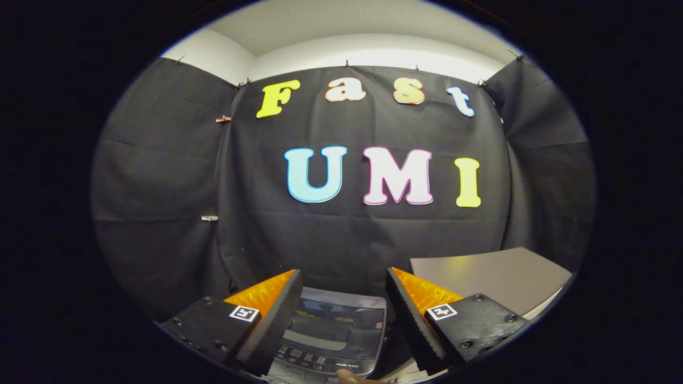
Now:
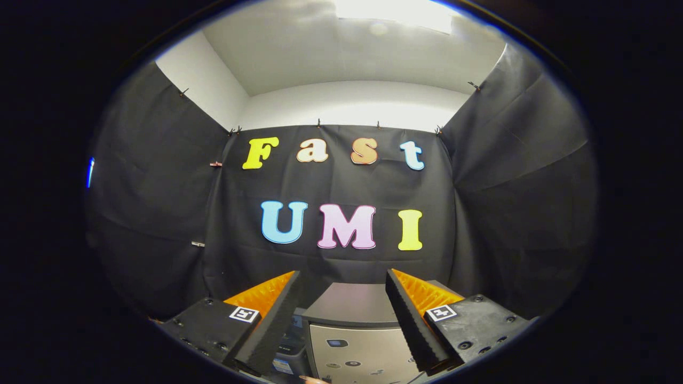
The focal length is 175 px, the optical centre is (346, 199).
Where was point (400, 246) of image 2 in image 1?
[458, 202]
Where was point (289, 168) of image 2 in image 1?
[317, 110]
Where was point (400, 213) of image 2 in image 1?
[457, 161]
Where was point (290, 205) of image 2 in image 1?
[323, 151]
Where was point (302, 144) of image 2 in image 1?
[330, 83]
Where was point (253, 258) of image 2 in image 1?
[279, 226]
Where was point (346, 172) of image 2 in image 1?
[390, 111]
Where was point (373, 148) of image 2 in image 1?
[419, 88]
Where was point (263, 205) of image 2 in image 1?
[288, 154]
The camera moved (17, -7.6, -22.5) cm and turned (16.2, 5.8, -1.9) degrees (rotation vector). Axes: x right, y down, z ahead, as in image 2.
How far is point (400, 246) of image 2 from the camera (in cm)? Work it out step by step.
Match in image 1: (458, 202)
Lens distortion: too large to triangulate
Estimated depth ≈ 101.8 cm
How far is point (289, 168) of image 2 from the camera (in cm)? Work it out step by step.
Match in image 1: (317, 110)
Lens distortion: too large to triangulate
Estimated depth ≈ 121.3 cm
